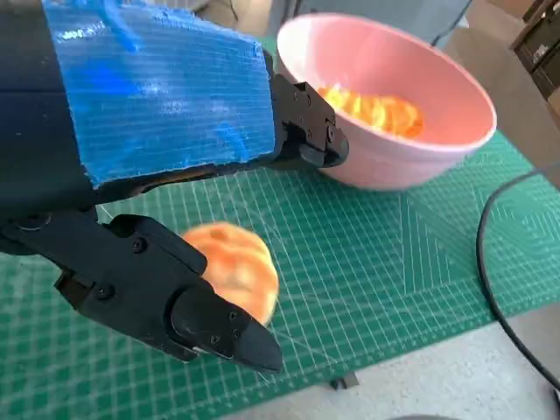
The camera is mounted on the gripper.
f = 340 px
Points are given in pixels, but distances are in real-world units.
How far does pixel (437, 214) sit from pixel (514, 116)?
Around 2.331m

Checking: how far is pixel (523, 253) from my camera right now?
Around 0.325m

Who is nearer to the camera, pixel (374, 354) or pixel (133, 398)?
Pixel (133, 398)

Quick one: depth of pixel (418, 135)?
Around 0.333m

